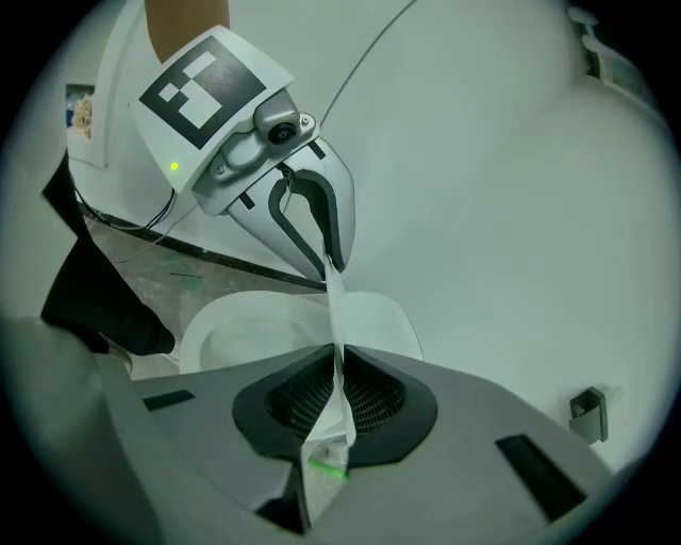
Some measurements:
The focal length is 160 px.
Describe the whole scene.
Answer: A fisheye view looks over a grey gripper with black inner pads towards a second, white and grey gripper, with a thin pale strip stretched between them. Behind them are a white, rounded basin-like fixture and plain pale walls. Someone's dark-clad leg is at the left, near a grey floor and some cables.
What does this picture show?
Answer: It shows two robotic grippers holding a thin, pale strip between them, with a white rounded basin-like fixture behind.
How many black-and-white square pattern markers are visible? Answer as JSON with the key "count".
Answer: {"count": 1}
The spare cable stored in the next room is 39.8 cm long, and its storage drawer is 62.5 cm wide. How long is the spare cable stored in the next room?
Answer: 39.8 cm
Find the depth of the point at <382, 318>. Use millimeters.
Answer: 474mm
